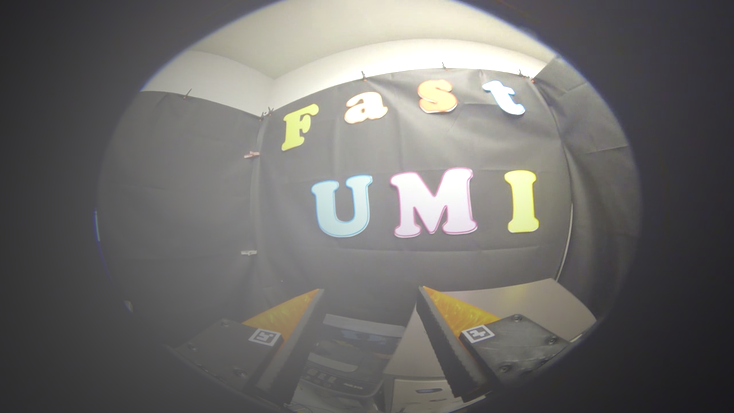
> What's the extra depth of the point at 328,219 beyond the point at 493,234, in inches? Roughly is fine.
10
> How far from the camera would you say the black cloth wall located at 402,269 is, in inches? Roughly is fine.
31
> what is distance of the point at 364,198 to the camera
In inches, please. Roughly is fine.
34
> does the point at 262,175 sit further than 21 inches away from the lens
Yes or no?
yes
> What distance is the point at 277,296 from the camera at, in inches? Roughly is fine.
39
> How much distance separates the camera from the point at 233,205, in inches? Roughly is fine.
36
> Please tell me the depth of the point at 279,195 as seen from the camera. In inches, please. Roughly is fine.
40
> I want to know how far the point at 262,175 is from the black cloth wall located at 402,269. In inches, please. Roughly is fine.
42
